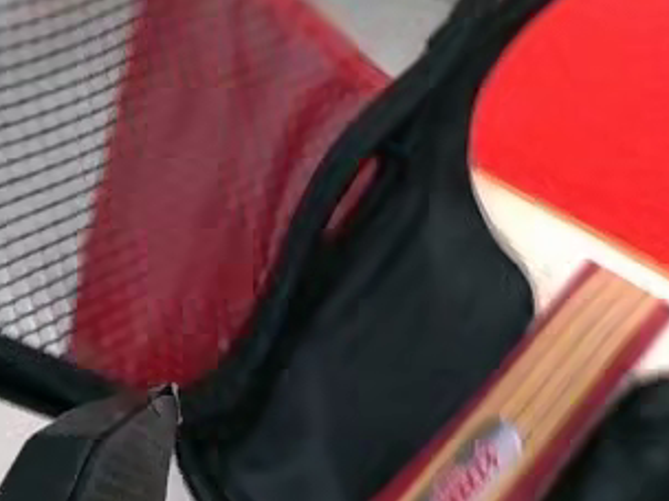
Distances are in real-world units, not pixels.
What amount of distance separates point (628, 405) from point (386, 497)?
0.061 m

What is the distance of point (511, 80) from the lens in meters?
0.256

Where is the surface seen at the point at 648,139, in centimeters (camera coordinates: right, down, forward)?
(8.6, -3.0, 24.0)

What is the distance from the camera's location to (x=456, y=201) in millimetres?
234

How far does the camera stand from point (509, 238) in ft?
0.753

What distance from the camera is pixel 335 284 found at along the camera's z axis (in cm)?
22.4

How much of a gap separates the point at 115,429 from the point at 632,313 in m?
0.163

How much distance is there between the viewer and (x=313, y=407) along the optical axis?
0.208 metres

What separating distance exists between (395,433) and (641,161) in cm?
10.2

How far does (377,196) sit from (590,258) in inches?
2.30

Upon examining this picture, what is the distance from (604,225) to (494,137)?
1.58 inches

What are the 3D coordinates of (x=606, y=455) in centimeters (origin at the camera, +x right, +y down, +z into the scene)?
(6.2, 4.7, 19.4)

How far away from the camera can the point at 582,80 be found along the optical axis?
0.254 meters

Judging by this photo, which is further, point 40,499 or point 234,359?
point 234,359

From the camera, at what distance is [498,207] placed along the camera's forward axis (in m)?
0.234

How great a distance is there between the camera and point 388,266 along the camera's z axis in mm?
226

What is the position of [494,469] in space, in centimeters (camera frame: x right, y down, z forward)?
(3.7, 5.0, 19.5)

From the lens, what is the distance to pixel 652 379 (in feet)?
0.669

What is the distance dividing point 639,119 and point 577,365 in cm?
7.8

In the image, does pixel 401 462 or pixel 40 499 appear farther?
pixel 401 462
